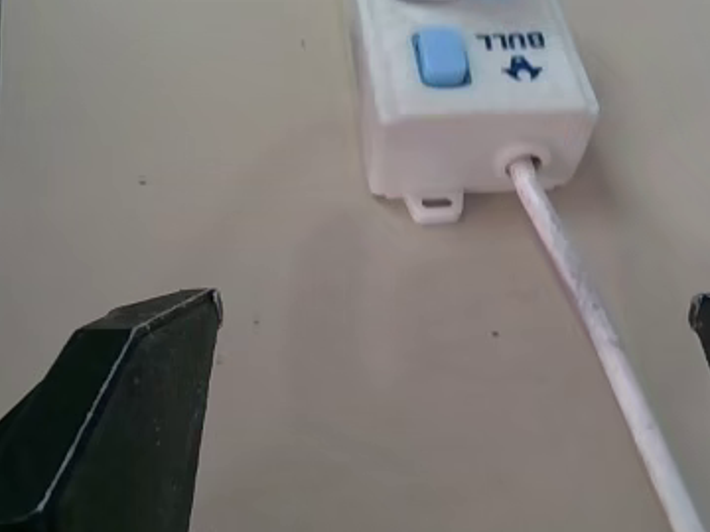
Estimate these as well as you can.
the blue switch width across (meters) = 0.012
